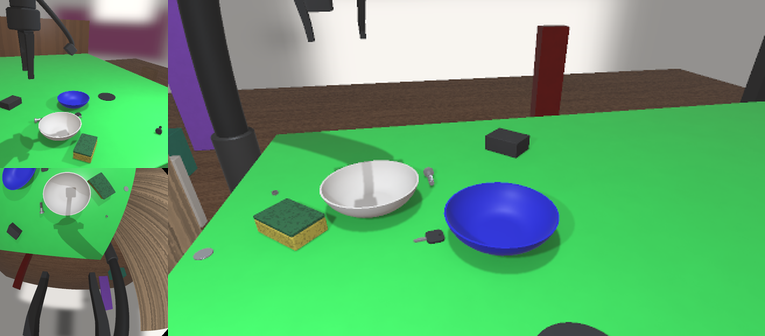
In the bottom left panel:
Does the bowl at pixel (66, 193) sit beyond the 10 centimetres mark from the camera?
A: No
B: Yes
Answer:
B: Yes
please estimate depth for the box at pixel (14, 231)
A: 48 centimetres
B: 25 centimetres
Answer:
B: 25 centimetres
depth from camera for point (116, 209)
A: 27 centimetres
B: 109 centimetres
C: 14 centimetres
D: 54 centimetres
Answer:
A: 27 centimetres
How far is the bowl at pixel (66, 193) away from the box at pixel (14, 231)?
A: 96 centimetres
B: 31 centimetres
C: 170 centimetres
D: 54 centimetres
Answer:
B: 31 centimetres
